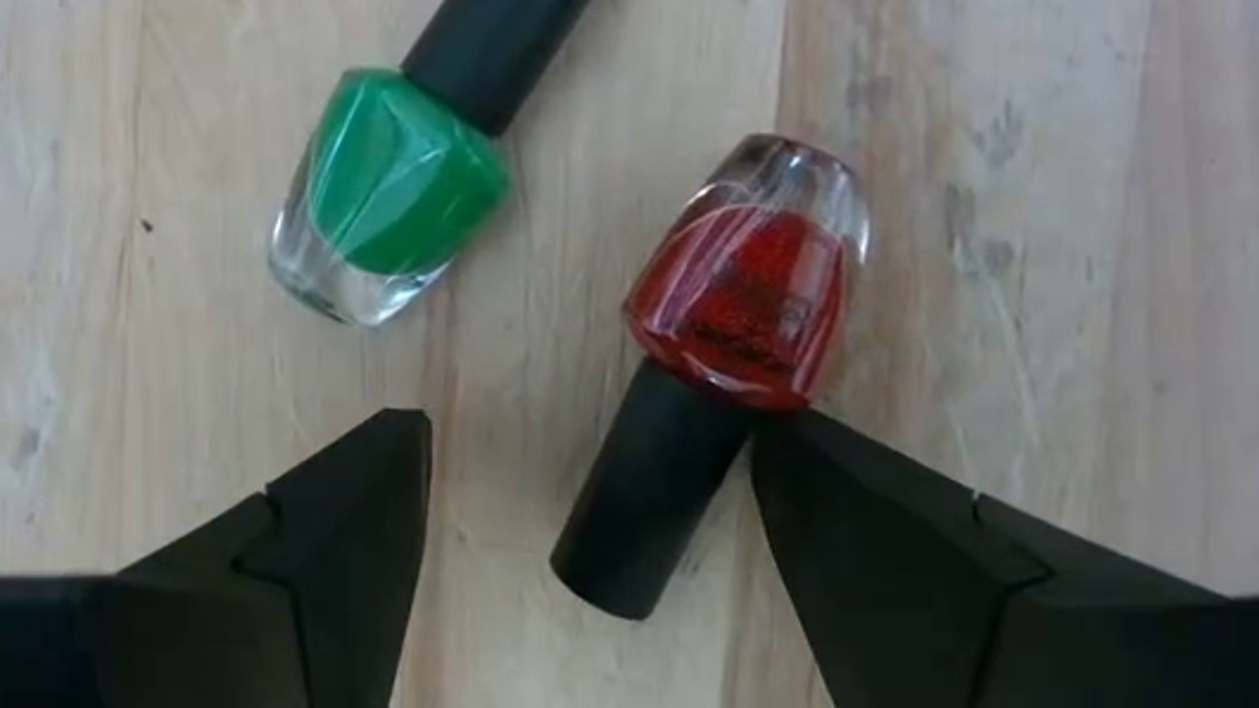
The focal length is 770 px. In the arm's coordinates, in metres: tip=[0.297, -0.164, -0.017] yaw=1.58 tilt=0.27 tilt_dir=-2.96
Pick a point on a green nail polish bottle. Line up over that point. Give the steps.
Green nail polish bottle: at (433, 108)
Where the gripper would land: (593, 422)
Offset right in the picture ≈ -0.020 m
Offset up in the picture ≈ 0.042 m
Picture right, in the arm's axes = (cos(yaw), sin(yaw)) = (cos(1.58), sin(1.58)) = (-0.009, 1.000)
Picture up, in the arm's axes = (-sin(yaw), cos(yaw)) = (-1.000, -0.009)
Move = offset right * picture right + offset up * picture up = -0.020 * (-0.009, 1.000) + 0.042 * (-1.000, -0.009) = (-0.042, -0.020) m
Target = tip + move = (0.297, -0.164) + (-0.042, -0.020) = (0.255, -0.184) m
Length of the move = sqrt((-0.042)^2 + (-0.020)^2) = 0.047 m
Lined up already (within 0.02 m)? 0.047 >= 0.02, so no
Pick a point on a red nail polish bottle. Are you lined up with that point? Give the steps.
Red nail polish bottle: at (718, 369)
Where the gripper would land: (593, 422)
Offset right in the picture ≈ 0.013 m
Offset up in the picture ≈ 0.012 m
Picture right, in the arm's axes = (cos(yaw), sin(yaw)) = (cos(1.58), sin(1.58)) = (-0.009, 1.000)
Picture up, in the arm's axes = (-sin(yaw), cos(yaw)) = (-1.000, -0.009)
Move = offset right * picture right + offset up * picture up = 0.013 * (-0.009, 1.000) + 0.012 * (-1.000, -0.009) = (-0.012, 0.013) m
Target = tip + move = (0.297, -0.164) + (-0.012, 0.013) = (0.285, -0.151) m
Length of the move = sqrt((-0.012)^2 + 0.013^2) = 0.018 m
Lined up (within 0.02 m)? 0.018 < 0.02, so yes
